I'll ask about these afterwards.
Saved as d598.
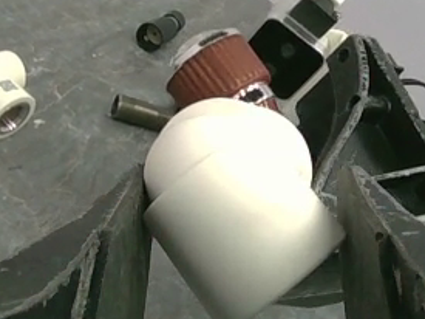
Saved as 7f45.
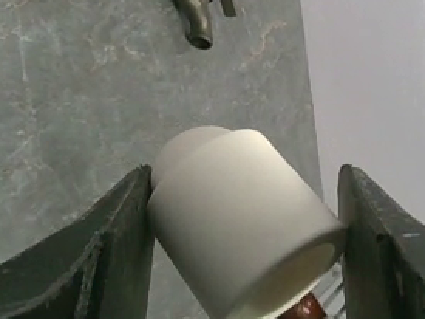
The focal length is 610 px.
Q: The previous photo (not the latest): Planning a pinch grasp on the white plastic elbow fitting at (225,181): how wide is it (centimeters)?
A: 4.2 cm
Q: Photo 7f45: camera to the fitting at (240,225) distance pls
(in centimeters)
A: 12.2 cm
